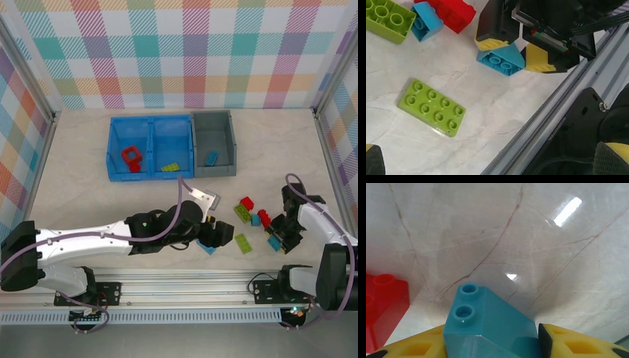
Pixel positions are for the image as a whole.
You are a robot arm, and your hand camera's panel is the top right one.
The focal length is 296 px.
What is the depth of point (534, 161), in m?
0.331
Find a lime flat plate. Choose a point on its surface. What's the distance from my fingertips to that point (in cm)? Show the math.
Where the fingertips would meet: at (489, 159), depth: about 9.3 cm
Lime flat plate: at (430, 107), depth: about 28.7 cm
Forward = object depth - fingertip depth = 28.7 - 9.3 = 19.4 cm
Right of the fingertips: about -5.5 cm
Down from the fingertips: about 2.2 cm
Straight-line distance = sqrt(forward^2 + right^2 + down^2) = sqrt(19.4^2 + (-5.5)^2 + 2.2^2) = 20.3 cm
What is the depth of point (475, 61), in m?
0.347
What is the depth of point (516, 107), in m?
0.354
